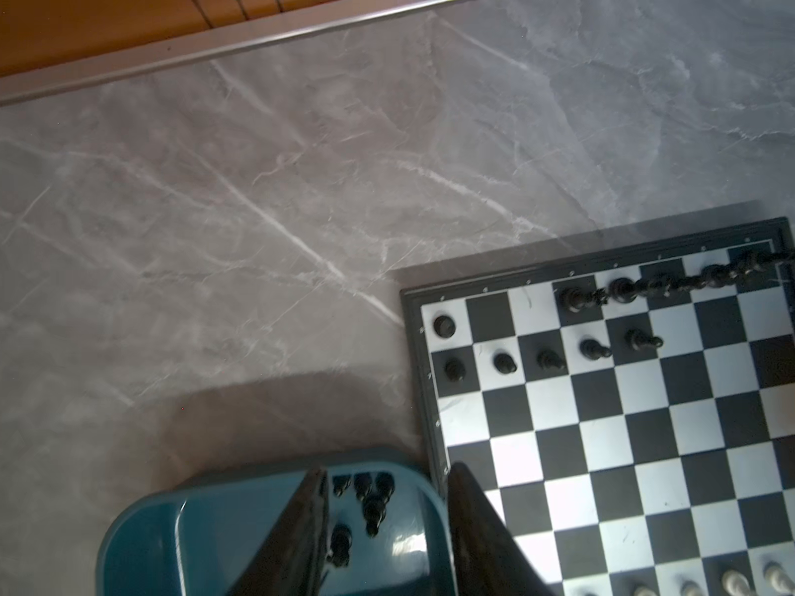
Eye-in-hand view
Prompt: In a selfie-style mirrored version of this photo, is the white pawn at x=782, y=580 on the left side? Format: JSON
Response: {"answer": "yes"}

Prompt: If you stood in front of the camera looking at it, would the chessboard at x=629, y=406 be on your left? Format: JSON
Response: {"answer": "yes"}

